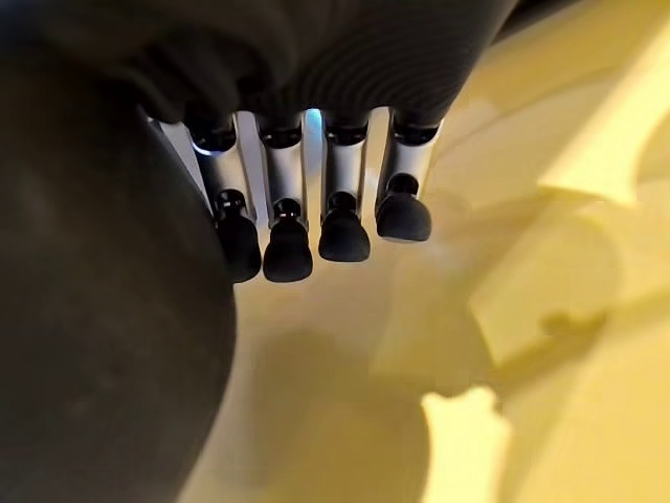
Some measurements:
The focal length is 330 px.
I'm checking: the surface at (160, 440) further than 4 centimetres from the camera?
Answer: yes
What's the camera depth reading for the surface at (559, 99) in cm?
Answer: approximately 18.2 centimetres
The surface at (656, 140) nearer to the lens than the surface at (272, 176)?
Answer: no
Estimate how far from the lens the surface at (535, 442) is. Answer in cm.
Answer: approximately 13.8 centimetres
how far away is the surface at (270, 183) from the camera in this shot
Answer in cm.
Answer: approximately 10.7 centimetres
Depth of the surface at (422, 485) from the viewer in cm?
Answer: approximately 14.6 centimetres
